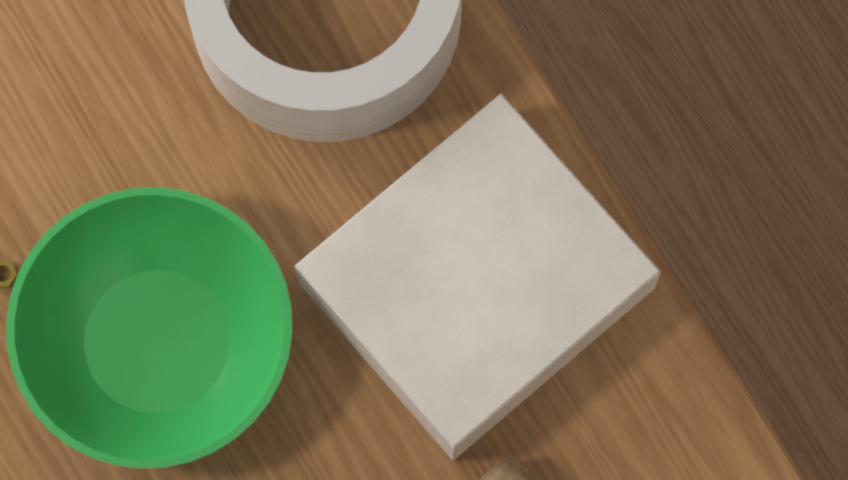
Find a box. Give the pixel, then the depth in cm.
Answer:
(477, 276), 111.3 cm

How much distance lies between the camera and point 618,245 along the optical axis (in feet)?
3.660

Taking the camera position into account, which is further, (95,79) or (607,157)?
(607,157)

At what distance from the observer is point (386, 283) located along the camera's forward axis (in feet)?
3.651

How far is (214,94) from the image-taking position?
1.163 metres

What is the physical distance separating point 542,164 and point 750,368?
0.875m

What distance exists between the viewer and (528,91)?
45.78 inches

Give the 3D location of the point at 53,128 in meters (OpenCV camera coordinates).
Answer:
(-0.143, -0.043, 1.161)

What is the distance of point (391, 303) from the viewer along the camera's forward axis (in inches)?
43.75

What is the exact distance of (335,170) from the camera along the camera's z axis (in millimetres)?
1157

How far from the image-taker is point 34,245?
3.776ft

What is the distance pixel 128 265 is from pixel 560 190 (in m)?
0.167

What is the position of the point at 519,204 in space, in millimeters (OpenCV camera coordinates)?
(36, -13, 1119)

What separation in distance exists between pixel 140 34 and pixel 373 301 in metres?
0.149

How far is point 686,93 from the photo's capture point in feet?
6.605

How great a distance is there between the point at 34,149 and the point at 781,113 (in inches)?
36.89
